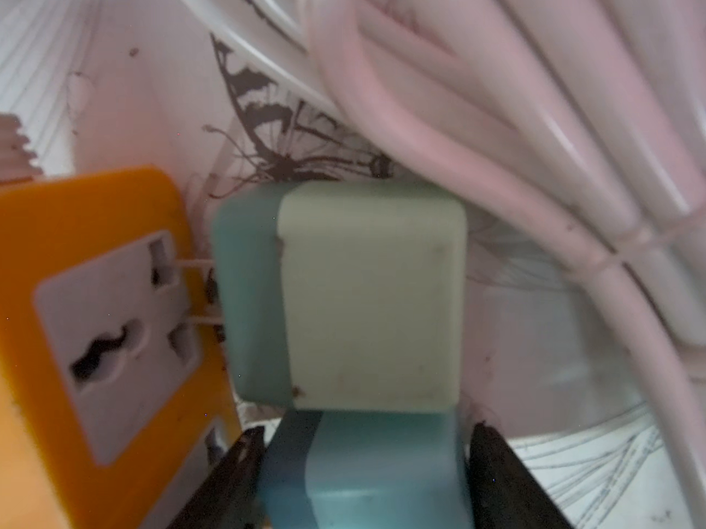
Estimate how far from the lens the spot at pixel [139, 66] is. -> about 86 mm
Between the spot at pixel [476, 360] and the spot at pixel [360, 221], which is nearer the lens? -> the spot at pixel [360, 221]
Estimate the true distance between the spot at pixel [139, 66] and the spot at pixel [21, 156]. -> about 31 mm
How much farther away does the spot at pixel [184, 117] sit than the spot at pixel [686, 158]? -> about 42 mm
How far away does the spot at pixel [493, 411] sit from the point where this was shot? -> about 98 mm
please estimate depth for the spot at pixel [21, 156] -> about 71 mm
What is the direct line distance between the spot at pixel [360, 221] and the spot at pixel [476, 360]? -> about 53 mm
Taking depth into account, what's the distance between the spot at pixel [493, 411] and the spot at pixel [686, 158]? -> about 72 mm
